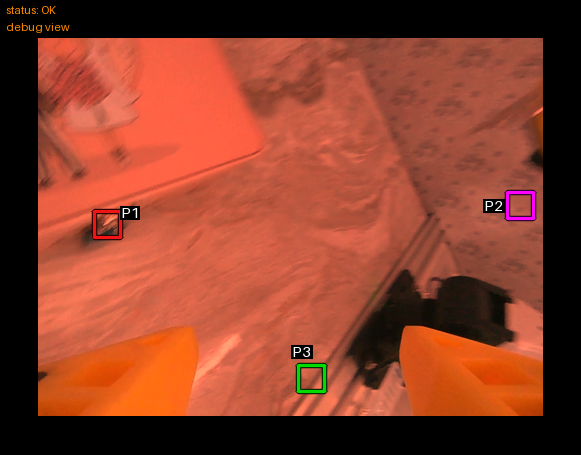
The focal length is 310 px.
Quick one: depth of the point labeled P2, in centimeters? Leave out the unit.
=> 56.3
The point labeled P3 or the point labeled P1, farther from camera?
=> point labeled P3
